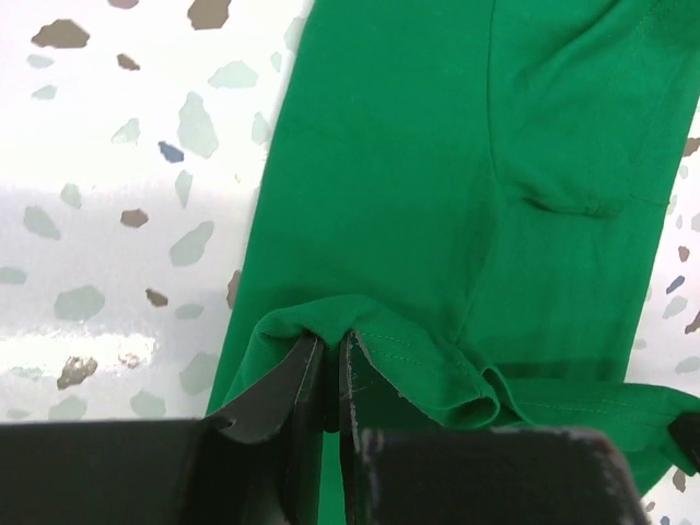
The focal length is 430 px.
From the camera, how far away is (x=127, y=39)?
16.9cm

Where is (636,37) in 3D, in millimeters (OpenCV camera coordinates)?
(148, -121, 224)

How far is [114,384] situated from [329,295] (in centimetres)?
10.2

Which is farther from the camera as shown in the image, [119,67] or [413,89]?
[413,89]

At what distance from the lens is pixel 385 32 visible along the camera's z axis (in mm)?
188

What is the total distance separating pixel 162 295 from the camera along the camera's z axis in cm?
18.6

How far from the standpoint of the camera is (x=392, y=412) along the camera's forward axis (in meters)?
0.077

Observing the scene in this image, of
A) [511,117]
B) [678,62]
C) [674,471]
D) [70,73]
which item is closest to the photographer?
[70,73]

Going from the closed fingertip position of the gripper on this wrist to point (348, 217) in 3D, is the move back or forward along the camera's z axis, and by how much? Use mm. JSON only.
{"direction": "forward", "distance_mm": 47}

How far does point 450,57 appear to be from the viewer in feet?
0.640

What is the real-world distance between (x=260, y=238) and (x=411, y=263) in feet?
0.235

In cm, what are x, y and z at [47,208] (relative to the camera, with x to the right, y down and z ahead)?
(-12.4, -2.3, 16.9)

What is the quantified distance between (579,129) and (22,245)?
263 mm

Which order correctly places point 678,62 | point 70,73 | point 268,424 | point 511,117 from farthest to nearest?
point 678,62, point 511,117, point 70,73, point 268,424

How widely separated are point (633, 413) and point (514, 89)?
0.521ft

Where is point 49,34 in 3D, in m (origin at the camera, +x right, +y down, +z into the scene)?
(-0.118, -0.089, 0.162)

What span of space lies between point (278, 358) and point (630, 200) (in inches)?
8.46

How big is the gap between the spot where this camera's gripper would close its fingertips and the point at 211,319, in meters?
0.073

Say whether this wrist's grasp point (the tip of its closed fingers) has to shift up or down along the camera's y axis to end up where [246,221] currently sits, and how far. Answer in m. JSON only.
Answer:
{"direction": "up", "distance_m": 0.044}

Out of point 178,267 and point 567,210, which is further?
point 567,210

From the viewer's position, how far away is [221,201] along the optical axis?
7.36 inches

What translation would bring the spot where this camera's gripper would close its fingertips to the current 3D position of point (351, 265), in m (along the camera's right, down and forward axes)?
(0.006, -0.025, 0.050)

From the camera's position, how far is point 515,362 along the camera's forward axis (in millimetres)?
230

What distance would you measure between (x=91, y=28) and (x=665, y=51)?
0.283 m

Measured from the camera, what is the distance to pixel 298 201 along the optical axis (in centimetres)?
19.0

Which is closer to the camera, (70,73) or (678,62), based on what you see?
(70,73)

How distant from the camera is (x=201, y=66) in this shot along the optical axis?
0.178 metres
